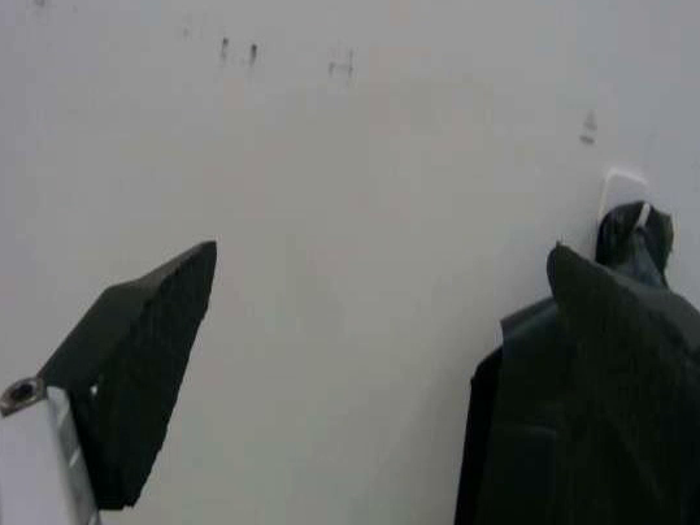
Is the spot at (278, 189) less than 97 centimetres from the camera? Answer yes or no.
yes

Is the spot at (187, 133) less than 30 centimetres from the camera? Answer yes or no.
no

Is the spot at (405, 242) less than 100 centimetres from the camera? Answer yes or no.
yes

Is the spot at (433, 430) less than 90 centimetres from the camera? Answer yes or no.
yes

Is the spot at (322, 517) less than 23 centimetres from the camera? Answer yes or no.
no

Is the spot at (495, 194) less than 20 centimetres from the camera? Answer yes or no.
no

